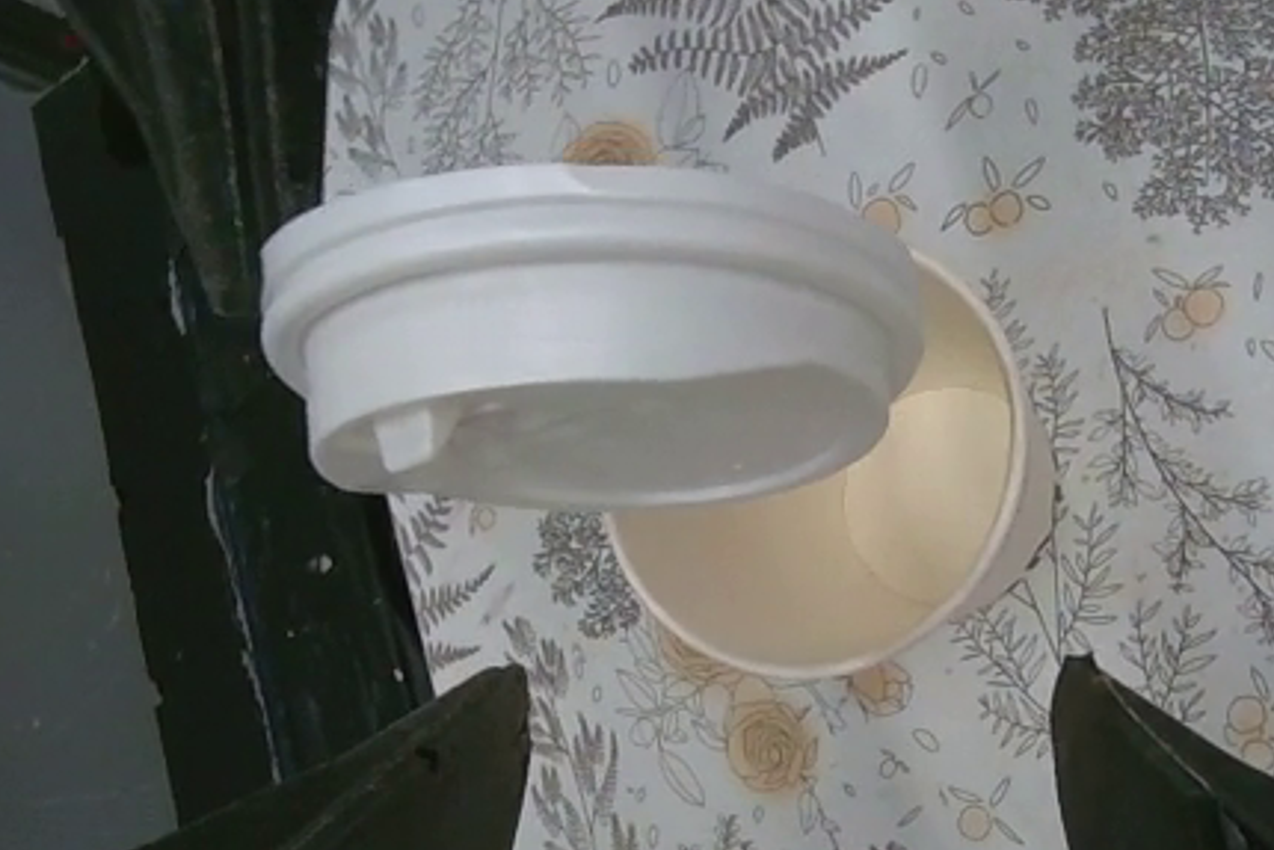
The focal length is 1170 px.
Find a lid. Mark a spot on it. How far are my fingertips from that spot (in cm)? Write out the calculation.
Where the fingertips would meet: at (790, 696), depth ≈ 14.9 cm
Lid: at (525, 339), depth ≈ 12.1 cm
Ahead = object depth − fingertip depth = 12.1 − 14.9 = -2.8 cm
Right of the fingertips ≈ -2.7 cm
Down from the fingertips ≈ -4.1 cm
Straight-line distance = √(ahead² + right² + down²) = √((-2.8)² + (-2.7)² + (-4.1)²) = 5.7 cm
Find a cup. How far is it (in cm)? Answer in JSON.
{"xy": [914, 549], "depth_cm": 32.9}
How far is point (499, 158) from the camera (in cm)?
39.4
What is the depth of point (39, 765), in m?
0.474
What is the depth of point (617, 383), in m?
0.123
